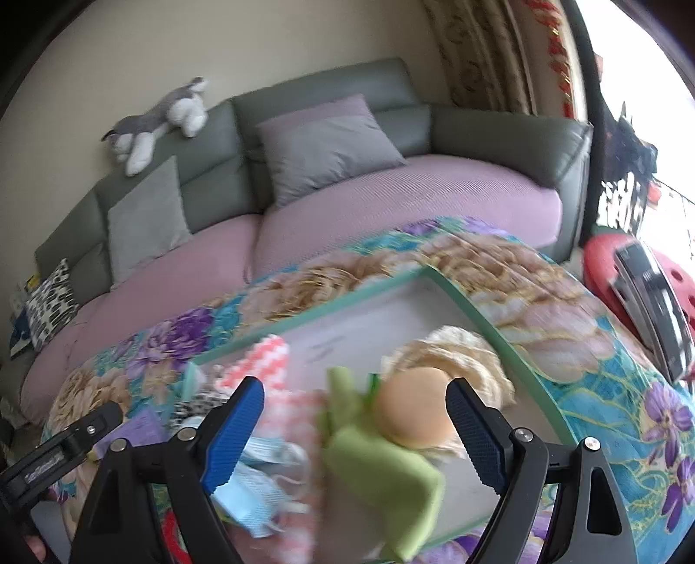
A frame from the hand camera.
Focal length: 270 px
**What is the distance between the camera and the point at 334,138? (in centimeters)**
Depth: 69.3 centimeters.

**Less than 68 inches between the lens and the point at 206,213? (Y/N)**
Y.

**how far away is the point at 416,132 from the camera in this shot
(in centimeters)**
Looks like 86.9 centimeters.

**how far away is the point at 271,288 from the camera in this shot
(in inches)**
15.2 inches, roughly.

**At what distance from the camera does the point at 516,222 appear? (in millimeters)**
I'd say 506 millimeters.

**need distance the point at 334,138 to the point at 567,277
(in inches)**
Looks like 28.5 inches.

